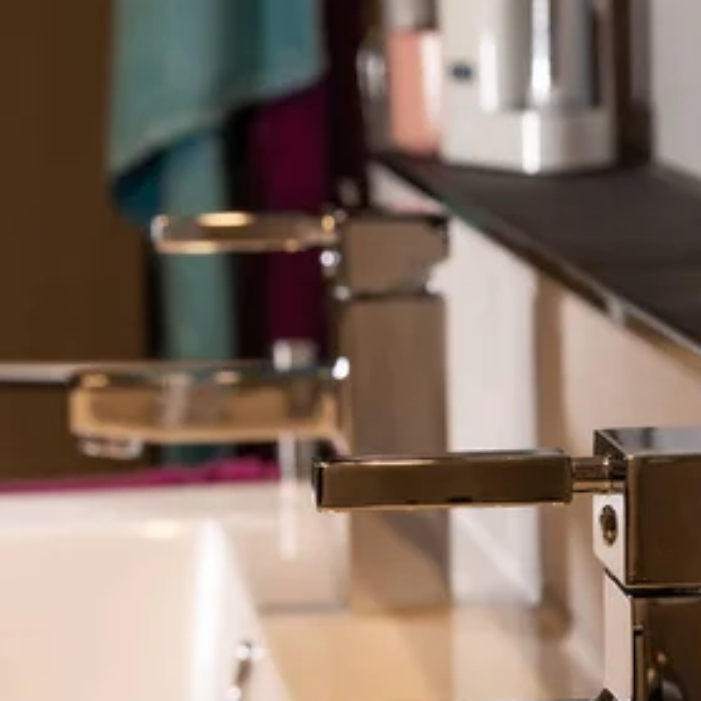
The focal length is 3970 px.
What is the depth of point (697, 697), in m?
0.869
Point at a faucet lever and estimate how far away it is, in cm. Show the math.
Position in the image: (458, 481)
Endpoints: (315, 486), (616, 476)
Span in the image = sqrt((616 - 315)^2 + (486 - 476)^2) = 301 px
Actual span: about 6.8 cm
Distance from the camera = focal length * actual span / span in the image = 3970 * 6.8 / 301 = 89.7 cm
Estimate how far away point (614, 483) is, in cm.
86.9
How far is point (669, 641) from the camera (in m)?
0.866
